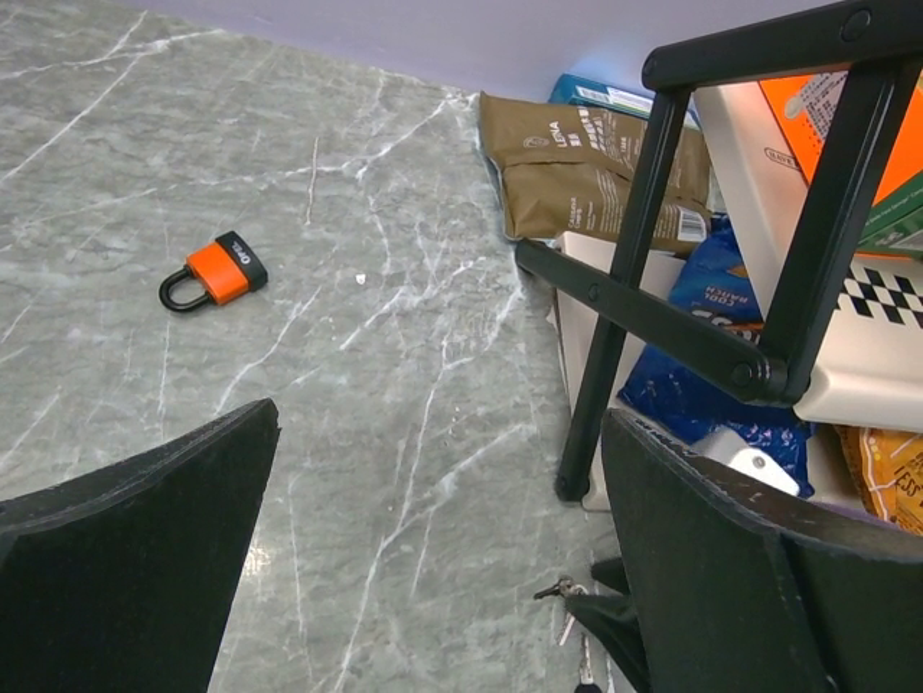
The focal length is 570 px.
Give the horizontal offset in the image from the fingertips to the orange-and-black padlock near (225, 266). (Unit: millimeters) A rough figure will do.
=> 169mm left
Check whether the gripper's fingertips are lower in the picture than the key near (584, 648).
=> no
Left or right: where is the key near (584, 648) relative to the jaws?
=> right
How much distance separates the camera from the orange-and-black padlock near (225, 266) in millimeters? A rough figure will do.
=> 413mm
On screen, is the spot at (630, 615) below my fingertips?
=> yes
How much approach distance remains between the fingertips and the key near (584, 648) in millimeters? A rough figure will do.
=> 9mm
